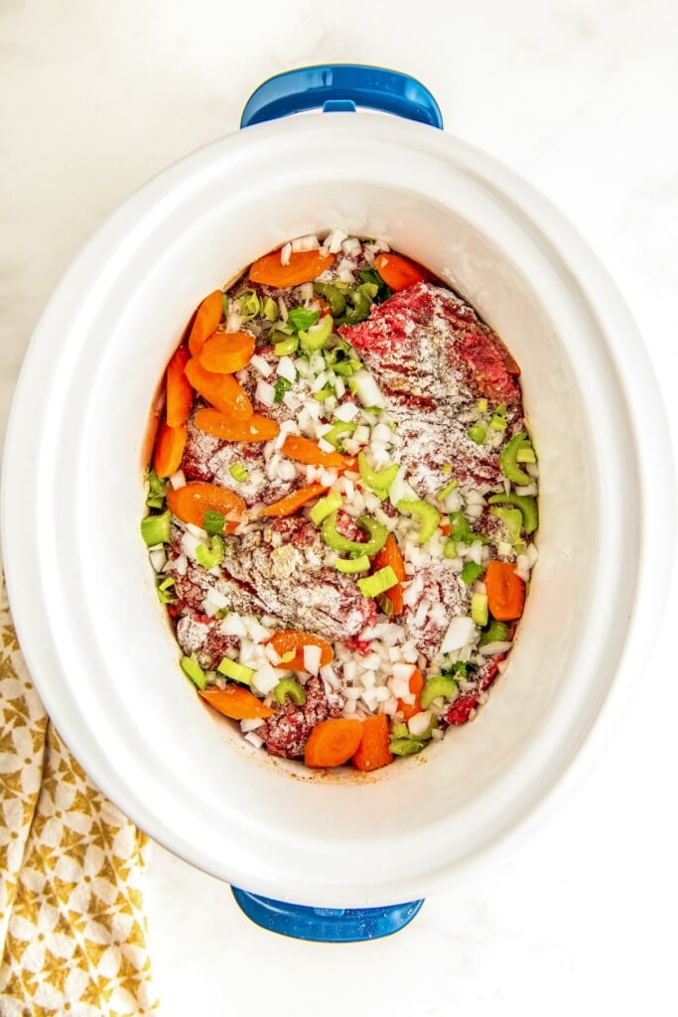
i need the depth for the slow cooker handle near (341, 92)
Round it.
23 inches
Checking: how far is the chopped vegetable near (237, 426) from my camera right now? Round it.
25 inches
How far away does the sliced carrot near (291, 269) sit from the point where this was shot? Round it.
25 inches
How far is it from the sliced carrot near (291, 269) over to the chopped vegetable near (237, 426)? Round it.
3 inches
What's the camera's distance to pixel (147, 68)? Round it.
26 inches
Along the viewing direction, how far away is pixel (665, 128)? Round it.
27 inches
